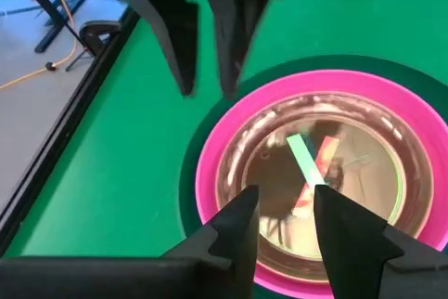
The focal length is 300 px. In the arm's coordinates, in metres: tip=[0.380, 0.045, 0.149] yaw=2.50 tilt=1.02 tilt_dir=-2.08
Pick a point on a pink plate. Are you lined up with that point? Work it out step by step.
Pink plate: at (363, 84)
Spot straight below the gripper: (310, 272)
Gap right in the image ≈ 0.064 m
Gap up in the image ≈ 0.150 m
Image right, in the arm's axes = (cos(yaw), sin(yaw)) = (cos(2.50), sin(2.50)) = (-0.801, 0.598)
Image up, in the arm's axes = (-sin(yaw), cos(yaw)) = (-0.598, -0.801)
Move = gap right × image right + gap up × image up = 0.064 × (-0.801, 0.598) + 0.150 × (-0.598, -0.801) = (-0.141, -0.082) m
New position = tip + move = (0.380, 0.045) + (-0.141, -0.082) = (0.239, -0.037) m
Length of the move = √((-0.141)² + (-0.082)²) = 0.163 m
Lined up (within 0.02 m)? 0.163 ≥ 0.02, so no
